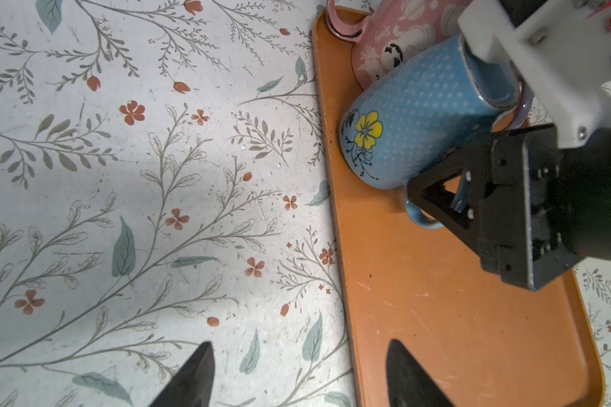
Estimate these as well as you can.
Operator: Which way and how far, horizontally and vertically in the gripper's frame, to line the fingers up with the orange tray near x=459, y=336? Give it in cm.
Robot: 14.0 cm to the right, 11.8 cm down.
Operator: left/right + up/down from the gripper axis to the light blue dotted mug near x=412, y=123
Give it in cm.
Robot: 7.6 cm to the right, 4.8 cm up.
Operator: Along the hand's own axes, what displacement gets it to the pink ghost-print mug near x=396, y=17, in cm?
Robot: 7.6 cm to the right, 10.9 cm up, 18.1 cm forward.
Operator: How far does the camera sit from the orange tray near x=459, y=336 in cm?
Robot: Approx. 23.8 cm.
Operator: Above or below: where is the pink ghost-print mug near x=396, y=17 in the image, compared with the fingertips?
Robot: Above.
